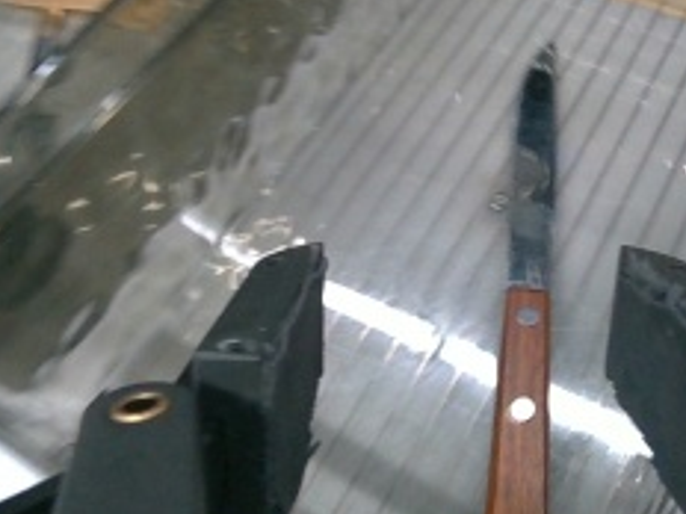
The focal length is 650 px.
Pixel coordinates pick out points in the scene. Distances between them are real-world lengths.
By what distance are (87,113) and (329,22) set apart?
0.274ft

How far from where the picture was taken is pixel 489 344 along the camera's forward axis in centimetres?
19.0

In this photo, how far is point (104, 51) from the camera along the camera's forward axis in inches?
6.84

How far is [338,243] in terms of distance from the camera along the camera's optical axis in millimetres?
214

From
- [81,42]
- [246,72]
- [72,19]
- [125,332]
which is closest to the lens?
[81,42]

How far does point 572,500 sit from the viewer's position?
16.8 centimetres

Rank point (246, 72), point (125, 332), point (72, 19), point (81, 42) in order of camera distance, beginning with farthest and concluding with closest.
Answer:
point (72, 19) → point (125, 332) → point (246, 72) → point (81, 42)

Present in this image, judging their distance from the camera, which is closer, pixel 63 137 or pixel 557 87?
pixel 63 137

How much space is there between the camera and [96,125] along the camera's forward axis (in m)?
0.181

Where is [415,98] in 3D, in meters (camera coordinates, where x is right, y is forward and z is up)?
(0.027, 0.237, 0.059)

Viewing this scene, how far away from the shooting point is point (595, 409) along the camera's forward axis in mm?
177

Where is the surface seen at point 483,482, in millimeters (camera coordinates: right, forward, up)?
(39, 173, -62)

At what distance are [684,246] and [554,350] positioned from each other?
5.6 centimetres

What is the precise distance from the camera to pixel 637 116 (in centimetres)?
22.0

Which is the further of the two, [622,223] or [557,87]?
[557,87]

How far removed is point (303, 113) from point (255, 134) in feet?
0.083

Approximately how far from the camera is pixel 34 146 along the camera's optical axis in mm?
168

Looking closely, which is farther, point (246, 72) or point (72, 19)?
point (72, 19)

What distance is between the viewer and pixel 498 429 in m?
0.171

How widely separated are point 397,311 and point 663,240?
8.8 centimetres

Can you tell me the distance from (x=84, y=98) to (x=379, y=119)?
10.1 centimetres

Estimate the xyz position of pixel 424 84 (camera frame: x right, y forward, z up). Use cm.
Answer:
(3.1, 23.9, 6.5)

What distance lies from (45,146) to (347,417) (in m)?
0.109
